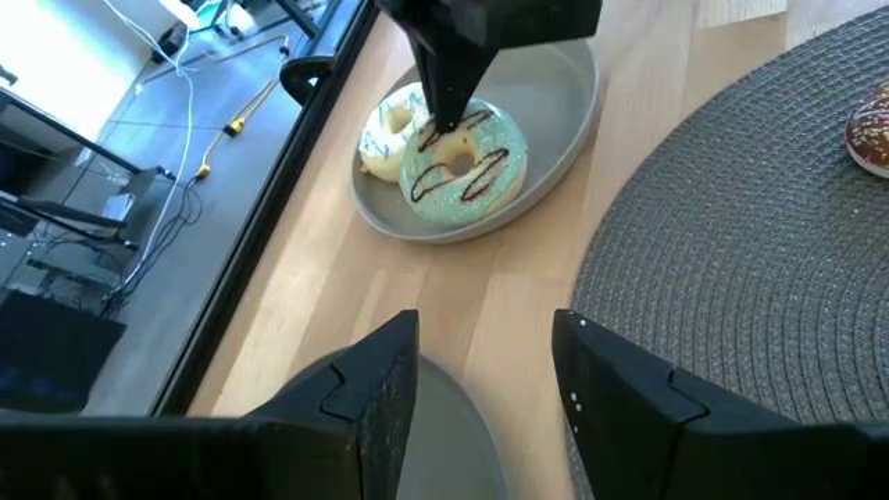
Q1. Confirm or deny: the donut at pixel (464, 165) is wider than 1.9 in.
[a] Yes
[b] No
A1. [a] Yes

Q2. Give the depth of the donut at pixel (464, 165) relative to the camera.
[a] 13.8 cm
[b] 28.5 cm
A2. [b] 28.5 cm

